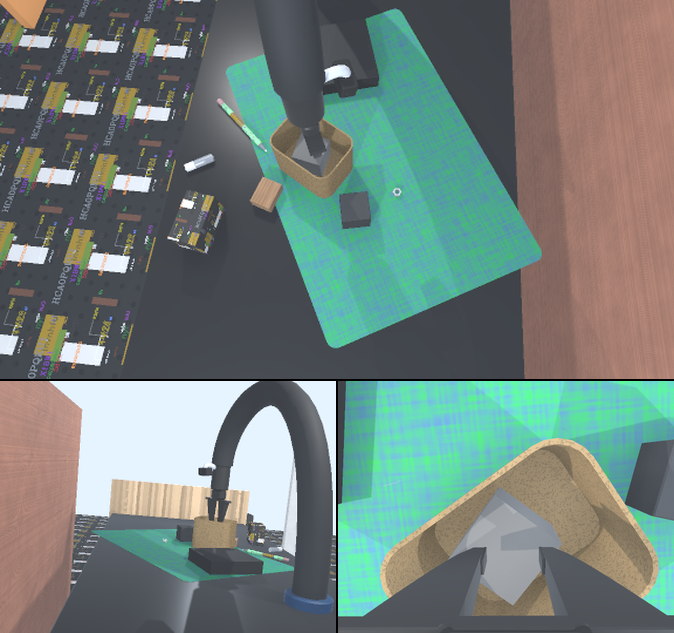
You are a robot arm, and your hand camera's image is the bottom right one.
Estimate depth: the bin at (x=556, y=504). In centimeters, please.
21.4 cm
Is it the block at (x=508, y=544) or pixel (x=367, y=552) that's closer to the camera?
the block at (x=508, y=544)
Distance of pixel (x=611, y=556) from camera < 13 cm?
no
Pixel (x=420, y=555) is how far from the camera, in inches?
7.3 in
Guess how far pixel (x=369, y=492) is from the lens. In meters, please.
0.220 m
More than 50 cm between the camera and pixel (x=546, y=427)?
no
